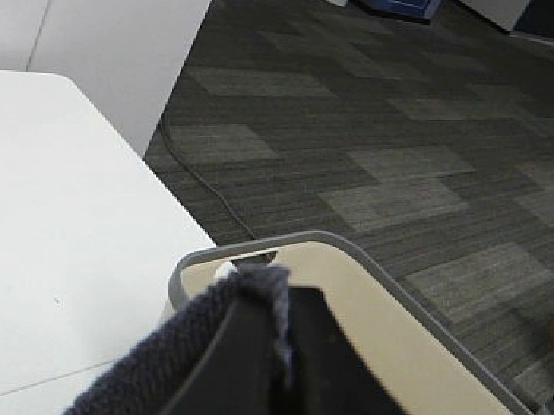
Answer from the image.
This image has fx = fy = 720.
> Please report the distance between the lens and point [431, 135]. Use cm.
I'd estimate 414.2cm.
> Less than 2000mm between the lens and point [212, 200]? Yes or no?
No
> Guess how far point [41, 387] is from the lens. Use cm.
It's 72.1cm away.
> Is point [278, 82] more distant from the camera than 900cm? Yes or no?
No
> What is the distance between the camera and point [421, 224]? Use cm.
It's 312.9cm away.
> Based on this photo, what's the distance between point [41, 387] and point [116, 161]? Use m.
The distance is about 0.469m.
